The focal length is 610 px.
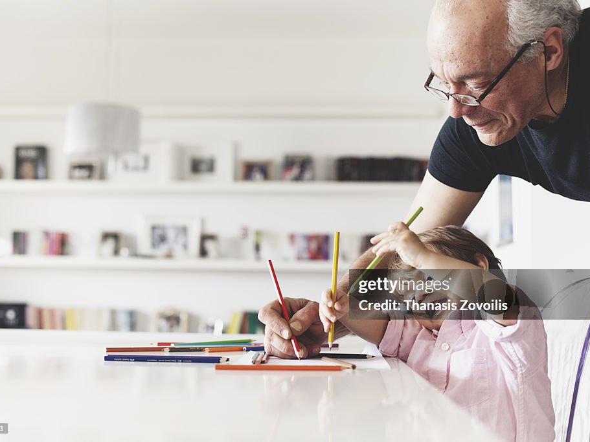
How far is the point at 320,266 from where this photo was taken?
11.8 feet

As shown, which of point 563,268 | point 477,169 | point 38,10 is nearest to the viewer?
point 477,169

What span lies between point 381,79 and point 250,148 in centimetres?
97

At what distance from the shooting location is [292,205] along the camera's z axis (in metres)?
3.88

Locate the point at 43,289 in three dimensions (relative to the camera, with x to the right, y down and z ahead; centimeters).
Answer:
(-164, 45, 393)

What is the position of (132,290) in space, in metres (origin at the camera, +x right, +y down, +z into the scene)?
(-1.05, 0.45, 3.90)

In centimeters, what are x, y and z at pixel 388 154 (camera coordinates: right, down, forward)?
(59, -42, 388)

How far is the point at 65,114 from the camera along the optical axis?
150 inches

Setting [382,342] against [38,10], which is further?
[38,10]

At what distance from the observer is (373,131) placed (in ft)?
12.8

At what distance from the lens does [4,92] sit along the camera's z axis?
13.4ft

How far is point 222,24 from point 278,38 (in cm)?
40

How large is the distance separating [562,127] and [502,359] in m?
0.43

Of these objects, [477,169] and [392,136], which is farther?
[392,136]

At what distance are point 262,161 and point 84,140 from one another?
119 cm

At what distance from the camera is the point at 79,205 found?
157 inches

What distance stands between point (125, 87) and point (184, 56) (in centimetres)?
44

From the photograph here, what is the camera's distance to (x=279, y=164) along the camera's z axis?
393 centimetres

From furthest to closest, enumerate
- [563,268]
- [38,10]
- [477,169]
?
[38,10] → [563,268] → [477,169]

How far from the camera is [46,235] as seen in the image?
388cm

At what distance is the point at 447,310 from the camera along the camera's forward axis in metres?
1.09

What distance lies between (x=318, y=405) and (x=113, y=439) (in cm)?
20

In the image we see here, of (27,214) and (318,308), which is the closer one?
(318,308)
